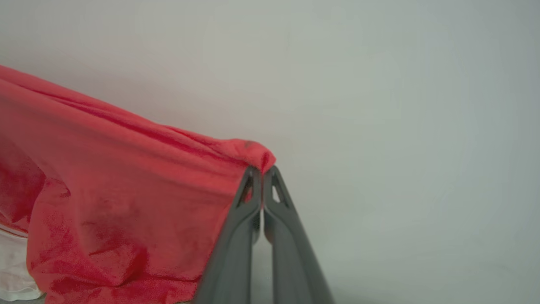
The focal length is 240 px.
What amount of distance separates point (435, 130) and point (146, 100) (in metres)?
0.28

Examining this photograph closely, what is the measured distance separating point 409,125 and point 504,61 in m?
0.08

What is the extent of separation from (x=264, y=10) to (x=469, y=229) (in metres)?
0.31

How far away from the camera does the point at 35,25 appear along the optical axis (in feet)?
0.73

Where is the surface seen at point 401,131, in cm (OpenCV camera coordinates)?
(11.9, -1.9, 22.2)

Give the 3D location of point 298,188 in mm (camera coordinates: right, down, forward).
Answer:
(32, 41, 274)

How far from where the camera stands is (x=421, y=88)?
0.20 metres

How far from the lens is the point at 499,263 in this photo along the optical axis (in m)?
0.29

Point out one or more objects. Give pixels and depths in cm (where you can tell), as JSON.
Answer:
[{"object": "garment", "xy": [118, 204]}, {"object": "wall", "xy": [411, 106], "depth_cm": 21.0}]

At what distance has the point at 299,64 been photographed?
8.10 inches

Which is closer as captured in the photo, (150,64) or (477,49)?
(477,49)

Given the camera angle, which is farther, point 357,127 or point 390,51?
point 357,127

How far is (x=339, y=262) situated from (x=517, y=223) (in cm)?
20.1

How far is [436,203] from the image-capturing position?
0.26 metres

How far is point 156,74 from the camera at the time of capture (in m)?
0.23

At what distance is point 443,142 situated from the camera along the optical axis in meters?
0.22

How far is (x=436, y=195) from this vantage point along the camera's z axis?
249 mm

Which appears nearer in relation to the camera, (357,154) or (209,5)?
(209,5)
